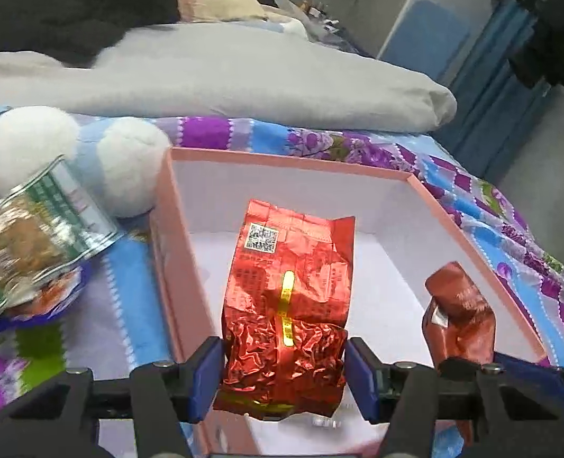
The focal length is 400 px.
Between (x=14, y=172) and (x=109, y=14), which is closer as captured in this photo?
(x=14, y=172)

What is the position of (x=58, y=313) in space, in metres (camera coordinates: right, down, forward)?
(-0.180, 0.065, 0.277)

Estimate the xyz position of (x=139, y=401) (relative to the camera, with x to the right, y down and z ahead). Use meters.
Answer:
(-0.032, 0.038, 0.078)

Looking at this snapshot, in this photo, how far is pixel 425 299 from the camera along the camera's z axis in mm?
498

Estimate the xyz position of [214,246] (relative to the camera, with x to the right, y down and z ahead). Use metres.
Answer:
(-0.078, 0.020, 0.455)

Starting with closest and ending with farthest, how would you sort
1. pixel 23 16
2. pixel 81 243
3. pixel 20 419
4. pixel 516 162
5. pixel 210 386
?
1. pixel 20 419
2. pixel 210 386
3. pixel 81 243
4. pixel 23 16
5. pixel 516 162

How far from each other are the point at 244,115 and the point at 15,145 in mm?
374

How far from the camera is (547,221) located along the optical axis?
1.979m

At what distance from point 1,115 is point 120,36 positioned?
426mm

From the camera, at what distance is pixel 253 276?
0.522 feet

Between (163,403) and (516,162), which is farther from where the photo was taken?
(516,162)

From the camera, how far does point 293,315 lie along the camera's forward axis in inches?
5.93

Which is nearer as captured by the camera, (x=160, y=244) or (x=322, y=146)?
(x=160, y=244)

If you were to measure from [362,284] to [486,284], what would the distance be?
15.8 cm

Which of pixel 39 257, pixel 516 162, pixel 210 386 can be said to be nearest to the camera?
pixel 210 386

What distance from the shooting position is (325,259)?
0.541 feet

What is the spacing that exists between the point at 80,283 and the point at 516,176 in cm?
247.5

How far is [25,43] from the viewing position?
0.513m

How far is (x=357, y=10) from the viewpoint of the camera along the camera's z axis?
1.931 meters

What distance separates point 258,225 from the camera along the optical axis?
0.565 ft

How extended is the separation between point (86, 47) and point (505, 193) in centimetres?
239.9

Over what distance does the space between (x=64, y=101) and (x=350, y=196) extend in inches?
16.24

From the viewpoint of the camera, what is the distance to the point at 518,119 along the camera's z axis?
1978 mm
